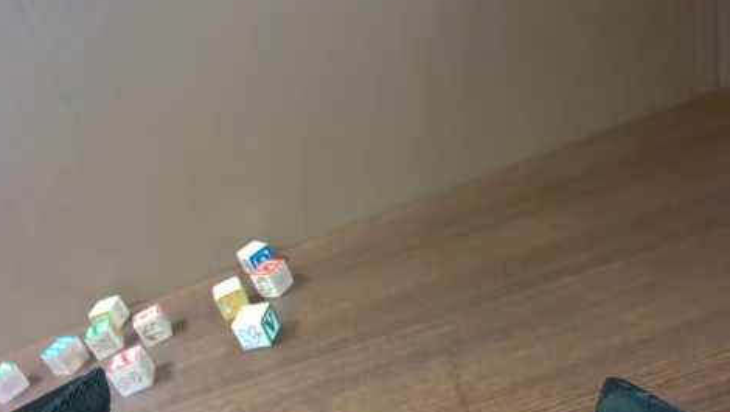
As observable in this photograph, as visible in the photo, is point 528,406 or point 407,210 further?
point 407,210

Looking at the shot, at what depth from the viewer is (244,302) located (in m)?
0.53

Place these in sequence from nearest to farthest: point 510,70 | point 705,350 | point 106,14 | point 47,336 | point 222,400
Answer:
1. point 705,350
2. point 222,400
3. point 106,14
4. point 510,70
5. point 47,336

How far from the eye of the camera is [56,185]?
1.895 ft

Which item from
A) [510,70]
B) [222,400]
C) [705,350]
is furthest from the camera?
[510,70]

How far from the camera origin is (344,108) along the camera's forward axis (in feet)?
1.92

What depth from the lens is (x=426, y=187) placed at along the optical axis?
0.64 meters

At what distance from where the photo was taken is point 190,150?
582mm

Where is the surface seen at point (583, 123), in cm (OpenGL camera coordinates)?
(27.0, 10.2, -63.0)

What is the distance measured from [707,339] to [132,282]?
0.60 m

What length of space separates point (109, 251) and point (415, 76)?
0.43 m

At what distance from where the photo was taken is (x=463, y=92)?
59.7cm

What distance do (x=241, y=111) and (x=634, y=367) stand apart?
17.86 inches

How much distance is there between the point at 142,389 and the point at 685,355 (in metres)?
0.44

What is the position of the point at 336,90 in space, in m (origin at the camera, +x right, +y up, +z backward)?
(-0.033, 0.131, -0.577)

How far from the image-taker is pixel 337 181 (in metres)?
0.62

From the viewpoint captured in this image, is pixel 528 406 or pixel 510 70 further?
pixel 510 70

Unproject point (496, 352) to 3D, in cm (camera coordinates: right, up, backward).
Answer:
(9.3, -10.4, -35.8)

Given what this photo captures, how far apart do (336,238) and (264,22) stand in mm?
258

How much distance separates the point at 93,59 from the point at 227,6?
15.5 centimetres

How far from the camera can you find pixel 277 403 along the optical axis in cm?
38.4

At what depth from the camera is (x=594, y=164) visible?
56.6 cm

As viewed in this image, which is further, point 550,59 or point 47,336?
point 47,336
